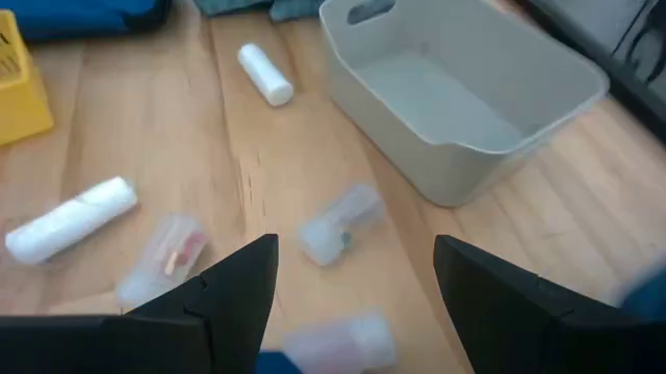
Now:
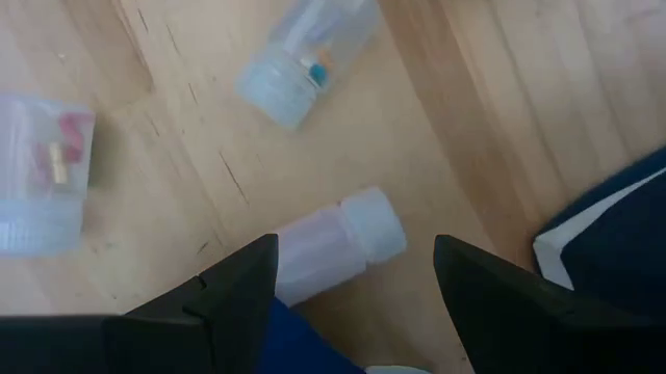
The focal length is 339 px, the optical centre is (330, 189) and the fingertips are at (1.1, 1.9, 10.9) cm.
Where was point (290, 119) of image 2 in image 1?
[323, 259]
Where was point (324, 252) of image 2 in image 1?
[334, 349]
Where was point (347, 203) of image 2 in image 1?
[356, 319]
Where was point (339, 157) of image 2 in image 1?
[353, 290]
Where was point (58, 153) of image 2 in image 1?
[175, 257]
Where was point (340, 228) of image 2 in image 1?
[349, 335]
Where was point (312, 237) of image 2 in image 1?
[328, 338]
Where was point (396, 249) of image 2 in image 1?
[388, 362]
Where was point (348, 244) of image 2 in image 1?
[354, 349]
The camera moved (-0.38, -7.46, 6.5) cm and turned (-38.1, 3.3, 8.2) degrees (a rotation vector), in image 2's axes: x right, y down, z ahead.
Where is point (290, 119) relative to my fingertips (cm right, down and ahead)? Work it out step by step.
Same point in image 1: (323, 259)
Lens distortion: small
With the camera's turn undone = (323, 259) rotated by (38.1, -3.3, -8.2) degrees = (294, 23)
Parallax in y = 23 - 119 = -96 px
Pixels from centre = 23 - 189 = -166 px
Depth = (focal length * move down - pixels from centre * move ahead) / parallax = (339 * (-7.46) - (-166) * 6.5) / (-96) = (-2528.94 - (-1079)) / (-96) = -1449.94 / (-96) = 15.1 cm
Right of the camera = (x - centre x) * depth / focal length = (290 - 330) * 15.1 / 339 = -1.8 cm
Down from the camera = (y - centre y) * depth / focal length = (119 - 189) * 15.1 / 339 = -3.1 cm
From the fingertips = (right, down, depth) - fingertips = (-1.8, -3.1, 15.1) - (1.1, 1.9, 10.9) = (-2.9, -5.0, 4.2) cm
Between the fingers? no
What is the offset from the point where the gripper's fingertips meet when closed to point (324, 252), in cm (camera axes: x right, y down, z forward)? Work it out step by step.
Same point in image 1: (334, 349)
Lens distortion: small
With the camera's turn undone = (334, 349) rotated by (38.1, -3.3, -8.2) degrees = (319, 112)
Parallax in y = 112 - 252 = -140 px
Pixels from centre = 112 - 189 = -77 px
Depth = (focal length * move down - pixels from centre * move ahead) / parallax = (339 * (-7.46) - (-77) * 6.5) / (-140) = (-2528.94 - (-500.5)) / (-140) = -2028.44 / (-140) = 14.5 cm
Right of the camera = (x - centre x) * depth / focal length = (324 - 330) * 14.5 / 339 = -0.3 cm
Down from the camera = (y - centre y) * depth / focal length = (252 - 189) * 14.5 / 339 = 2.7 cm
From the fingertips = (right, down, depth) - fingertips = (-0.3, 2.7, 14.5) - (1.1, 1.9, 10.9) = (-1.4, 0.8, 3.6) cm
Between the fingers? no
